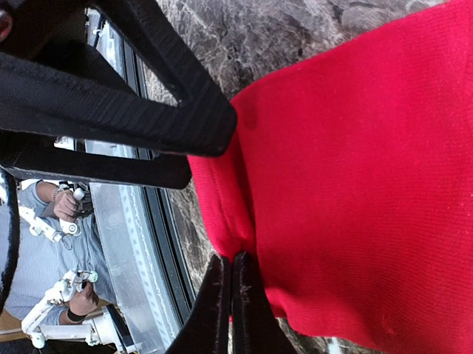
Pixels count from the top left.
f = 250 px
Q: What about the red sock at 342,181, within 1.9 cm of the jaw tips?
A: no
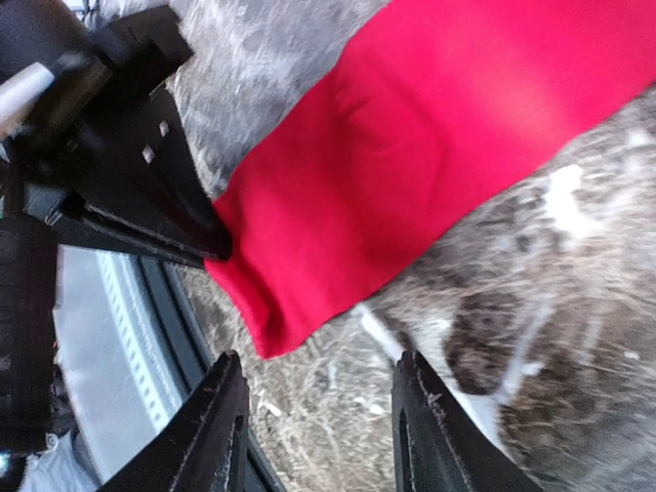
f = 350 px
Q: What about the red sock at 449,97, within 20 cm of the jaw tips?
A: yes
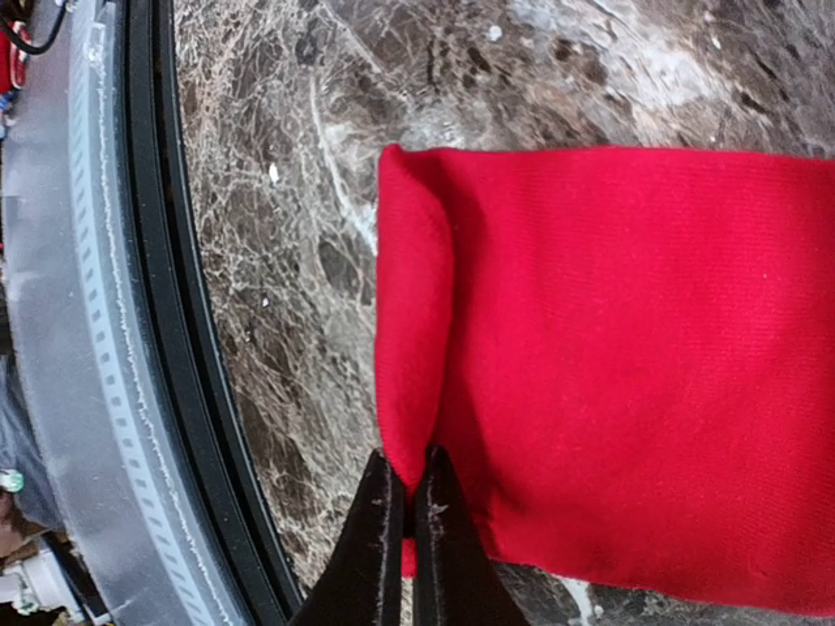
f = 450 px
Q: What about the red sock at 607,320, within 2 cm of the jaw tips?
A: no
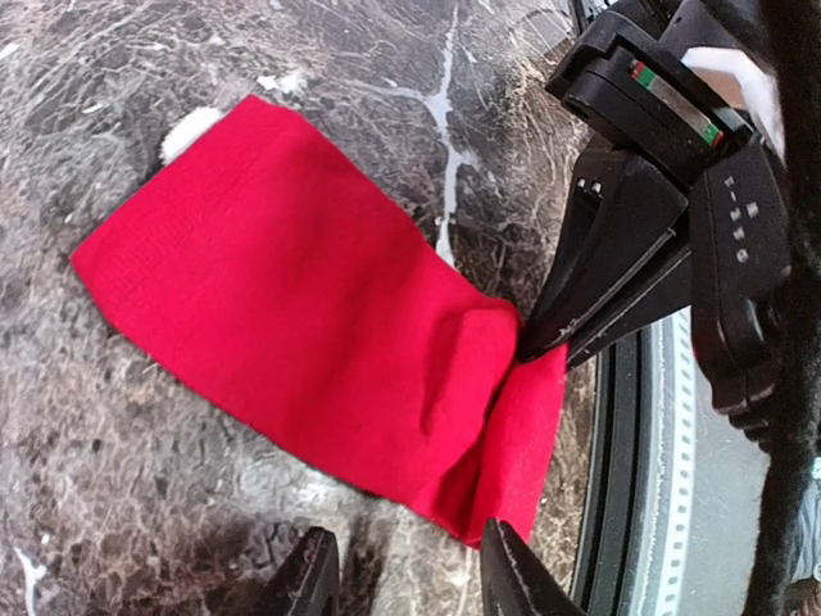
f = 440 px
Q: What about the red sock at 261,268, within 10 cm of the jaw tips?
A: yes
